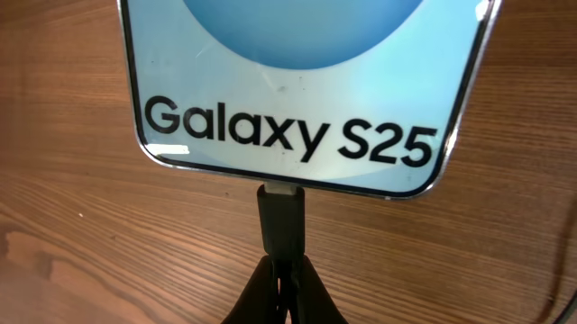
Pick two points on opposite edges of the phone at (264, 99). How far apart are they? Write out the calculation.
Actual size ≈ 6.7 cm
Edges: (132, 99), (466, 99)
Size in the image = 466 − 132 = 334 px
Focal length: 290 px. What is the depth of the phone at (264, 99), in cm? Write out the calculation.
Distance = focal length × actual size / size in the image = 290 × 6.7 / 334 = 5.8 cm
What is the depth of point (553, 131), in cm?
19.1
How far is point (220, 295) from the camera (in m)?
0.31
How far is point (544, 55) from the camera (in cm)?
19.1
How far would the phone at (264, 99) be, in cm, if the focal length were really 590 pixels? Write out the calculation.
Distance = focal length × actual size / size in the image = 590 × 6.7 / 334 = 11.8 cm
